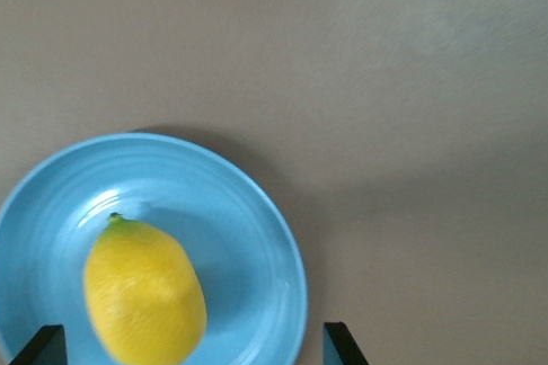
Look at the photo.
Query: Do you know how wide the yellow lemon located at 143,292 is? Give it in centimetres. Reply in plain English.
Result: The span of the yellow lemon located at 143,292 from edge to edge is 7.4 centimetres.
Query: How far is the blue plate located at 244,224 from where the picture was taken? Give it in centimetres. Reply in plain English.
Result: The depth of the blue plate located at 244,224 is 26.6 centimetres.
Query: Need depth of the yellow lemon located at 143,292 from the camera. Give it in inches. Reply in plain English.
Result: The camera sees the yellow lemon located at 143,292 at a depth of 8.8 inches.
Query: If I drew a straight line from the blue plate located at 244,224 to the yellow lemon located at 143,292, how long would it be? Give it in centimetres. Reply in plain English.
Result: The actual distance between the blue plate located at 244,224 and the yellow lemon located at 143,292 is close to 7.4 centimetres.
